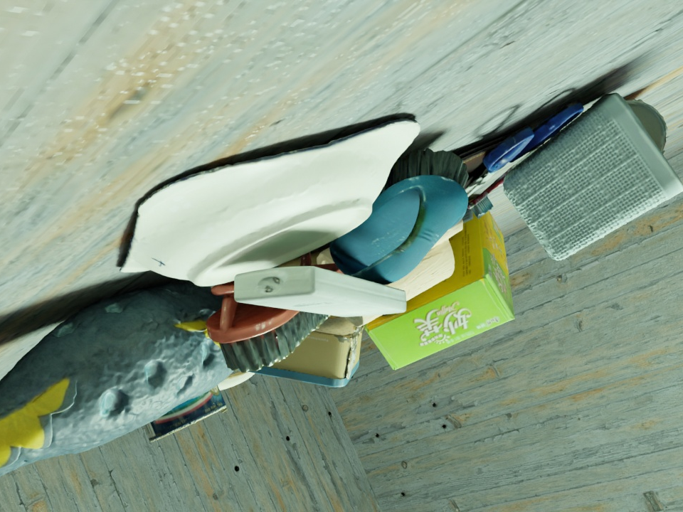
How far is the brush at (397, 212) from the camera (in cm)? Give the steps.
Edge pixels: (457, 155), (358, 277)
Physical span across the view ~ 11.1 cm
Span in the image = sqrt((457 - 358)**2 + (277 - 155)**2) = 157 px
Focal length ~ 650 px
Depth = focal length * physical span / span in the image = 650 * 11.1 / 157 = 46.0 cm
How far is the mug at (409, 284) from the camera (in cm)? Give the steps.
Edge pixels: (315, 258), (463, 227)
Physical span across the view ~ 13.8 cm
Span in the image = sqrt((463 - 315)**2 + (258 - 227)**2) = 151 px
Depth = focal length * physical span / span in the image = 650 * 13.8 / 151 = 59.4 cm
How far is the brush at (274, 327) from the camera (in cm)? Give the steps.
Edge pixels: (206, 320), (325, 320)
Physical span across the view ~ 8.7 cm
Span in the image = 325 - 206 = 119 px
Depth = focal length * physical span / span in the image = 650 * 8.7 / 119 = 47.5 cm
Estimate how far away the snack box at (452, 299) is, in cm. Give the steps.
Edge pixels: (365, 329), (508, 267)
Physical span across the view ~ 19.1 cm
Span in the image = sqrt((508 - 365)**2 + (329 - 267)**2) = 156 px
Depth = focal length * physical span / span in the image = 650 * 19.1 / 156 = 79.6 cm
